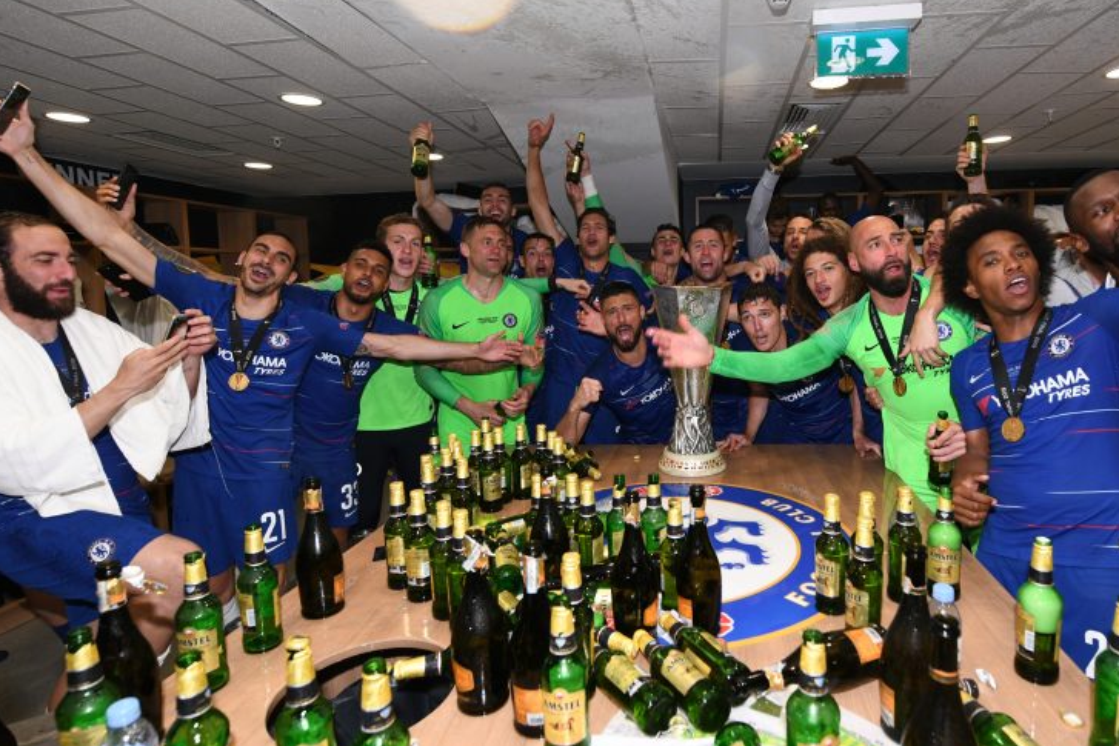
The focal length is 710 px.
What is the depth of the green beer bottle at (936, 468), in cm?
213.5
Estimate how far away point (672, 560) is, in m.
1.616
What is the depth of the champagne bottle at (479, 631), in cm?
135.8
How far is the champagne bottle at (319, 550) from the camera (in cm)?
170.6
